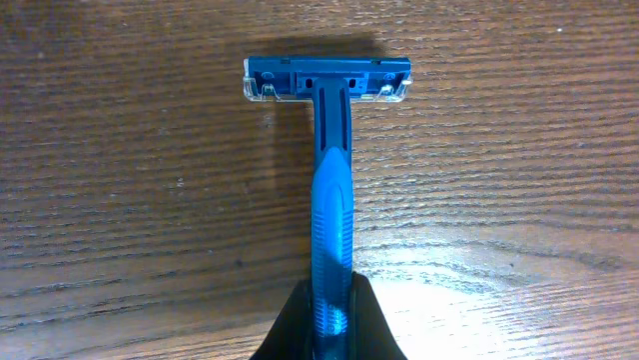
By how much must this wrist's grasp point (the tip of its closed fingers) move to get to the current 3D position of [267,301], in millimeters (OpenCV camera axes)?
(-15, 2, 3)

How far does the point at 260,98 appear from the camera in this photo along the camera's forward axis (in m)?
0.088

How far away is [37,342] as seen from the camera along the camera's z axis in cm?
9.1

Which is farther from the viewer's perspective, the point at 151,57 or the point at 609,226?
the point at 609,226

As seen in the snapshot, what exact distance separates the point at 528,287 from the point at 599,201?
1.47 inches

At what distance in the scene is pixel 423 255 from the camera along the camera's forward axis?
102 mm

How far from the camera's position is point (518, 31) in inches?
3.83

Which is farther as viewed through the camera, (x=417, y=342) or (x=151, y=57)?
(x=417, y=342)

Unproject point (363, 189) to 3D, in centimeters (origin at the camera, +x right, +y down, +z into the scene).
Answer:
(1.4, 0.3, 9.7)

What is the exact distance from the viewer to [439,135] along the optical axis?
0.322 feet

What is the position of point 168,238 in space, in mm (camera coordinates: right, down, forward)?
(-42, 17, 92)

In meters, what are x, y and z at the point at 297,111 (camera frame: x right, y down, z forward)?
(-0.006, -0.019, 0.092)

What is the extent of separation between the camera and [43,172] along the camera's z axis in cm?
8.6

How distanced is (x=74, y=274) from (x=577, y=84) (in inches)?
6.37

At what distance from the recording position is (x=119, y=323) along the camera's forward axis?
0.305ft

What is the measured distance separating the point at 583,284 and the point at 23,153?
177 mm

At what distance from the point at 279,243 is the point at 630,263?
12.3 cm

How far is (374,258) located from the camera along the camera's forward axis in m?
0.100

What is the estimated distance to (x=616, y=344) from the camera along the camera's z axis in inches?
4.58

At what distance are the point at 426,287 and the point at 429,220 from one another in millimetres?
22

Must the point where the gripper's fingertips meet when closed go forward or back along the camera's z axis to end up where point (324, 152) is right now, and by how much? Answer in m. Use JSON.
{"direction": "back", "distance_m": 0.021}

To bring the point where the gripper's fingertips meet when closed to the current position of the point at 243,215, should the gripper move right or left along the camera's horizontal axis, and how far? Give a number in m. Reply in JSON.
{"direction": "left", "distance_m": 0.021}

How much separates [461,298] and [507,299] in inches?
0.66

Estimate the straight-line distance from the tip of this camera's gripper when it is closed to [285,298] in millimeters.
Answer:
10
